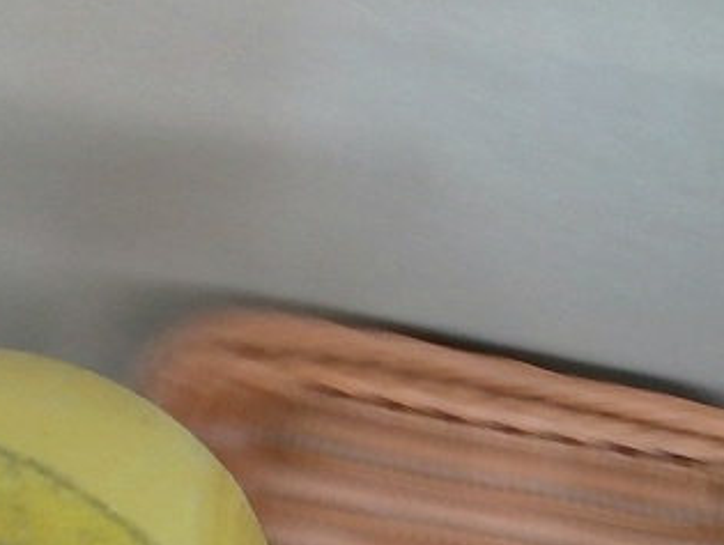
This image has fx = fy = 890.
Need to know the nearer one: the surface at (587, 173) or the surface at (447, 362).
Of the surface at (587, 173) and the surface at (447, 362), the one in front from the camera's view is the surface at (447, 362).

how far is it the surface at (447, 362) to the basket at (582, 534)
Measured in 3D, the distance from the surface at (447, 362) to the basket at (582, 534) is 4.3 inches.

What depth does the camera see the basket at (582, 534) at?
The basket at (582, 534) is at a depth of 12.6 inches.

What is the distance between the camera and the surface at (630, 148)?
Looking through the camera, the surface at (630, 148) is about 11.8 inches away.

What's the range from the camera to the surface at (488, 247)?
The surface at (488, 247) sits 11.9 inches from the camera.

The surface at (651, 67) is how far from the camera?
Looking through the camera, the surface at (651, 67) is about 11.6 inches away.

Calculate the distance from the surface at (488, 247) to the surface at (587, 173).
Between the surface at (488, 247) and the surface at (587, 173), the distance is 1.6 inches.

